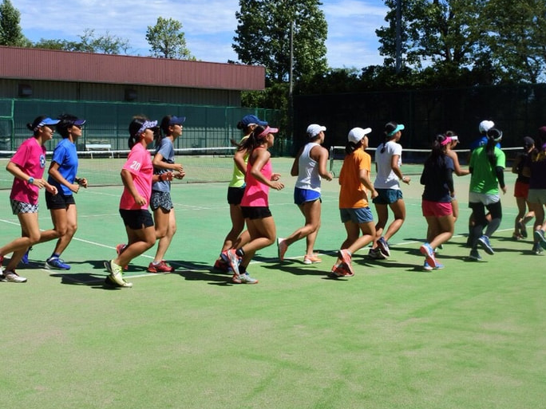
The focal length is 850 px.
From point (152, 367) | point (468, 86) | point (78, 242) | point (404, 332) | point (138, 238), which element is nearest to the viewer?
point (152, 367)

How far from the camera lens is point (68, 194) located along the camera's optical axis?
9.87 m

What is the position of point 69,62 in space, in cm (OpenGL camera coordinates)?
(-1140, 798, -4743)

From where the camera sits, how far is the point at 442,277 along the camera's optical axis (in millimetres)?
10044

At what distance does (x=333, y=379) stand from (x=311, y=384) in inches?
7.9

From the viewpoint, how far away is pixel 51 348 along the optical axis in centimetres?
671

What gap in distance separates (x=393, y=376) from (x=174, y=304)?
118 inches

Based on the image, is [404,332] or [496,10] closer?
[404,332]

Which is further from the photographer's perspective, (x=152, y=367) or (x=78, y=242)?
(x=78, y=242)

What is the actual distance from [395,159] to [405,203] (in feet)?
27.2

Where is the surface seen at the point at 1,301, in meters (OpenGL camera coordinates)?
(-2.68, -0.96, -8.45)

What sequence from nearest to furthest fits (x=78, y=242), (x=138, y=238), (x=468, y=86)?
(x=138, y=238)
(x=78, y=242)
(x=468, y=86)

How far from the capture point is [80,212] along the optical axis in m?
16.8

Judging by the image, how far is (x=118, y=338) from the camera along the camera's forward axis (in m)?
7.05

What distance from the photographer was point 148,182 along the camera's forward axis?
9.10 metres

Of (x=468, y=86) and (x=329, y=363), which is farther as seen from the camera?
(x=468, y=86)

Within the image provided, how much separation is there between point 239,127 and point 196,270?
1819 mm

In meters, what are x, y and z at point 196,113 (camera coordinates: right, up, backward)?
(-4.03, 4.82, -44.78)

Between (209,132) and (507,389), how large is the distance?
131 ft

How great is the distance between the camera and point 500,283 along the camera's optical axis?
9618 millimetres

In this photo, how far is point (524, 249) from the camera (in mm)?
12295

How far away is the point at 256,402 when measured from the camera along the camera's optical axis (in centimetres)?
546

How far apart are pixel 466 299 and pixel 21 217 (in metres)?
4.86
